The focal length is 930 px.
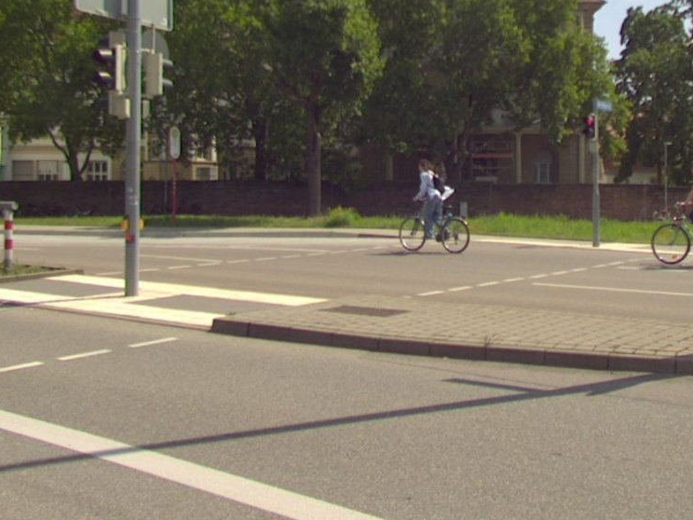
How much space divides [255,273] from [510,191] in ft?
128

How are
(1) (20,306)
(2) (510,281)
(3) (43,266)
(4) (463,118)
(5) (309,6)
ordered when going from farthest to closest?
(4) (463,118) > (5) (309,6) > (3) (43,266) > (2) (510,281) > (1) (20,306)

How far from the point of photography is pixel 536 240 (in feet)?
82.5

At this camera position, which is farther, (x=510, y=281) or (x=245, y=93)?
(x=245, y=93)

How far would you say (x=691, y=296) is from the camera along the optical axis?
1155 centimetres

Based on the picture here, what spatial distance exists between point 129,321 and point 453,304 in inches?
148

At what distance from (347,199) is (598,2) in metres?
26.1

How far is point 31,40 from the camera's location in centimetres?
5562

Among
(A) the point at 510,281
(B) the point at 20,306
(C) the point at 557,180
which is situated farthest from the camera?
(C) the point at 557,180

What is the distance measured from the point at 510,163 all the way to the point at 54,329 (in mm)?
58475

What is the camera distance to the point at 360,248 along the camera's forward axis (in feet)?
70.9

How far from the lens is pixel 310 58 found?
32.3 m

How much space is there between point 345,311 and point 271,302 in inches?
73.0

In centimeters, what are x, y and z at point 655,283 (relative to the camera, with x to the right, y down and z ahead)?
(446, 33, 1327)

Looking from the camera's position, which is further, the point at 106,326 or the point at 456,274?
the point at 456,274

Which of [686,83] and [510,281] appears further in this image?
[686,83]

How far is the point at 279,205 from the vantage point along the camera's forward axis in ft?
176

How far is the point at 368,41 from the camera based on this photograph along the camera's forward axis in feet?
112

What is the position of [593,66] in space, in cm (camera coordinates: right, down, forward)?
(1394, -1052, 5108)

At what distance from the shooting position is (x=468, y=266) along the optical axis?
16.5 metres

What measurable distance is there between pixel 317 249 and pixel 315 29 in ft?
40.0

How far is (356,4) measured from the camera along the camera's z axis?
33337 mm

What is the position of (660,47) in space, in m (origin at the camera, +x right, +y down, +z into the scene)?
(24.96, -16.25, 71.47)
